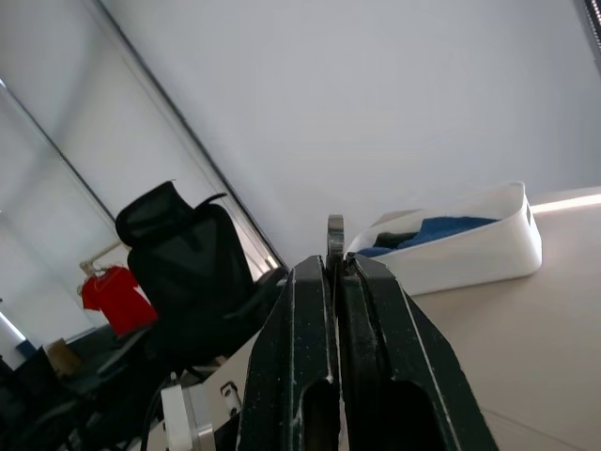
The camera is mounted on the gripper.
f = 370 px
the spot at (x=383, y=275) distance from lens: 3.1 inches
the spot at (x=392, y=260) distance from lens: 20.0 inches
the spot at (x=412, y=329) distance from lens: 2.5 inches
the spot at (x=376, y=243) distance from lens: 24.7 inches
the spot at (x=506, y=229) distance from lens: 16.3 inches
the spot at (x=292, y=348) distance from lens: 2.4 inches
